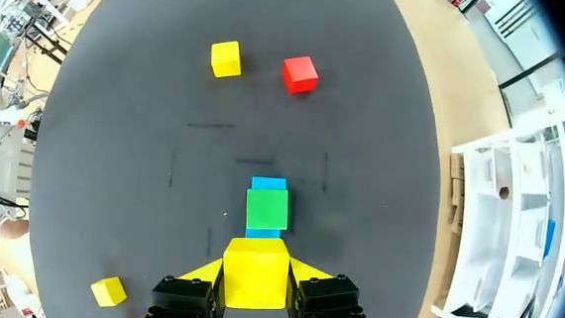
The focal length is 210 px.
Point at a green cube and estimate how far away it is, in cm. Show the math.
Position in the image: (268, 208)
Edges: (268, 188), (268, 230)
Apparent size = 230 - 188 = 42 px
Physical size ~ 3.1 cm
Depth = focal length * physical size / apparent size = 210 * 3.1 / 42 = 15.5 cm
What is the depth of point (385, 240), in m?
0.21
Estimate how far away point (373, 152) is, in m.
0.22
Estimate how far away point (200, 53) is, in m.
0.22
